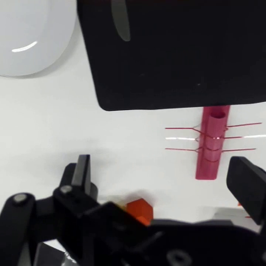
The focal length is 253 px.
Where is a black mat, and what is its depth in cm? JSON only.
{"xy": [190, 74], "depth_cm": 40.2}
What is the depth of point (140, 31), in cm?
37.2
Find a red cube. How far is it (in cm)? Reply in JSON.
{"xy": [140, 210], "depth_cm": 61.2}
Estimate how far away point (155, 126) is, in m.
0.48
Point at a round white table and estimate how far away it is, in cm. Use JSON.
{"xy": [24, 122], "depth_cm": 51.9}
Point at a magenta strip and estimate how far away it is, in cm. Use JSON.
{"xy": [208, 170], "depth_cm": 50.2}
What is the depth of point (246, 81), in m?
0.40
